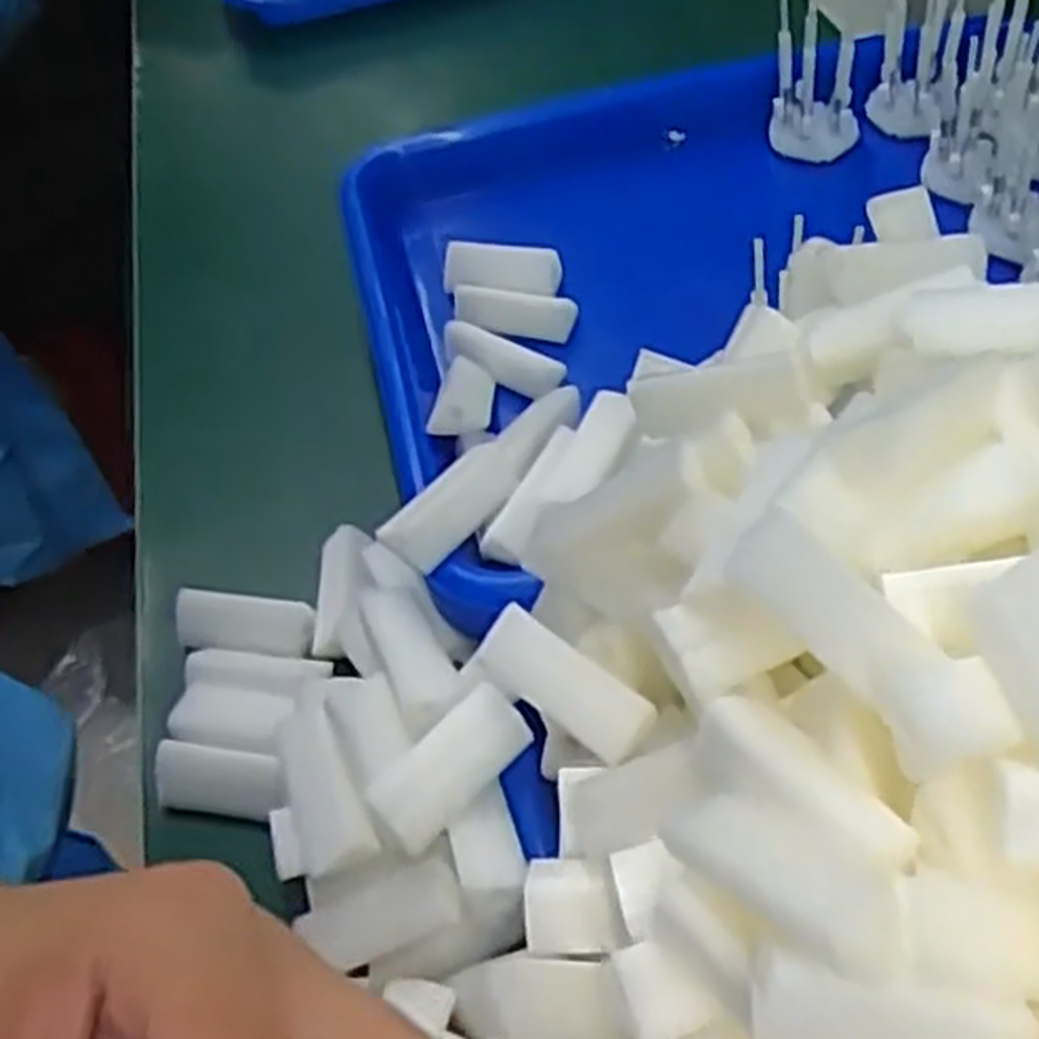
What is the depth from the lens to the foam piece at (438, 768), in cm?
29.8
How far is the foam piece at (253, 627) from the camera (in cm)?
37.6
